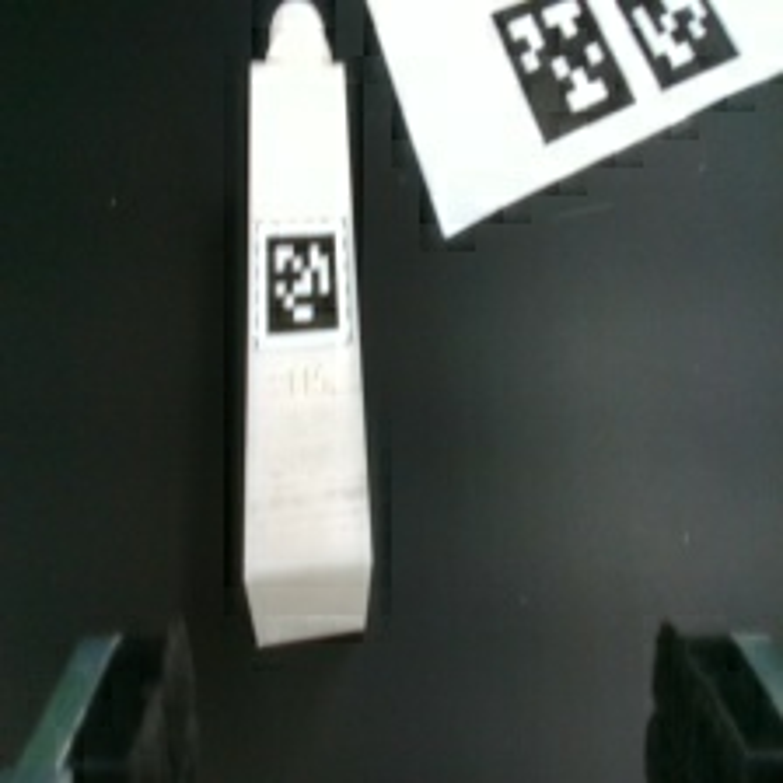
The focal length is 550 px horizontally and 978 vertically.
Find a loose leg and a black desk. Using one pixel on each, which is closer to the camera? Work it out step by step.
Loose leg: pixel (305, 351), depth ≈ 15.4 cm
Black desk: pixel (526, 491), depth ≈ 18.1 cm
Depths: 15.4 < 18.1
Closer: loose leg
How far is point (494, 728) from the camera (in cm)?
15.8
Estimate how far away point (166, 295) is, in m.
0.19
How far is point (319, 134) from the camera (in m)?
0.18
